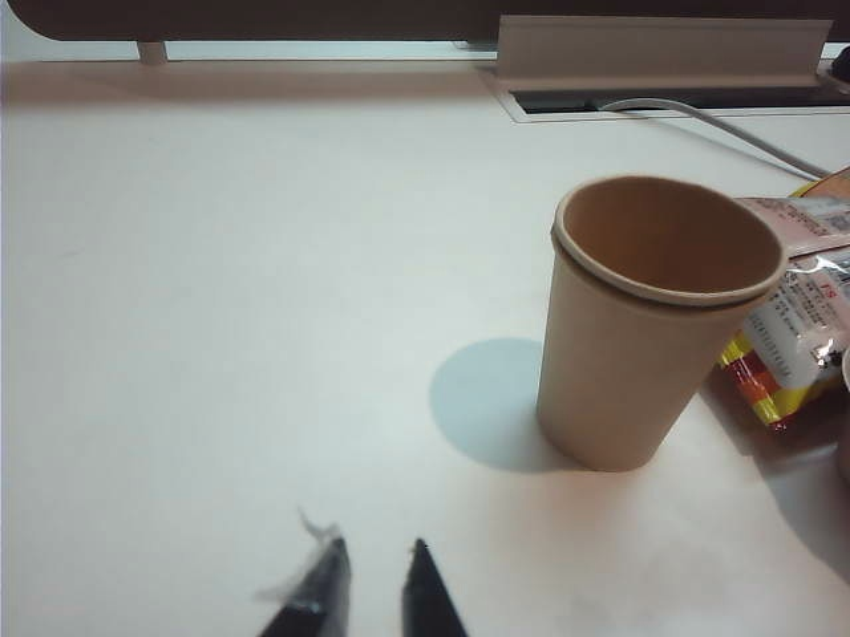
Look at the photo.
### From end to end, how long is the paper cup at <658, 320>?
11.3 cm

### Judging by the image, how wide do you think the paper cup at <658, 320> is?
6.7 cm

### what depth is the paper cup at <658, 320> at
18.0 cm

